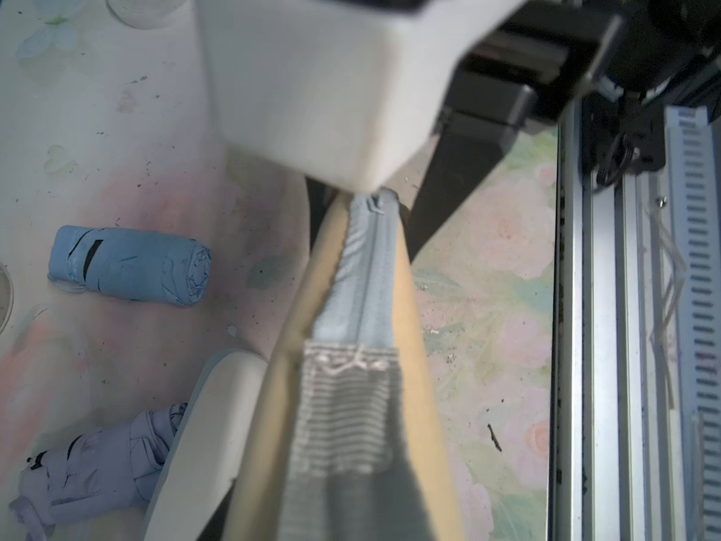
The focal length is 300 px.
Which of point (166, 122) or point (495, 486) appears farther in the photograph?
point (166, 122)

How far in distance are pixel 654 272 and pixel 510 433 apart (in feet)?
0.64

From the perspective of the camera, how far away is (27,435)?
0.25m

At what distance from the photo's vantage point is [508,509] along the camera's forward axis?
265 millimetres

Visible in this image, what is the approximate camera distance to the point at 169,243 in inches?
10.10

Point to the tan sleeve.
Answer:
[406,299]

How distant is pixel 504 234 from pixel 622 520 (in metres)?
0.24

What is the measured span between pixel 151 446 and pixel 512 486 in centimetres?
31.0

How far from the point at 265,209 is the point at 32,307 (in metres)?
0.26

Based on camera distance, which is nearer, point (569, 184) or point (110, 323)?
point (110, 323)

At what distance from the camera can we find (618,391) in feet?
0.96

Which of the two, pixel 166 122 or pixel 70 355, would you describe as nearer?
pixel 70 355

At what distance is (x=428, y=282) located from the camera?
30.3 cm

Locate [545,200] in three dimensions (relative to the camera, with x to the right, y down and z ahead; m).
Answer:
(0.179, -0.063, 0.328)

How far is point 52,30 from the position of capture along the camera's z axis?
1.161ft

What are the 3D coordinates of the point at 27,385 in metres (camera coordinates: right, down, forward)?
(-0.336, 0.107, 0.260)

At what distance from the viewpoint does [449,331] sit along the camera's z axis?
0.965ft

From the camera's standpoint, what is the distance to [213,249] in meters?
0.30
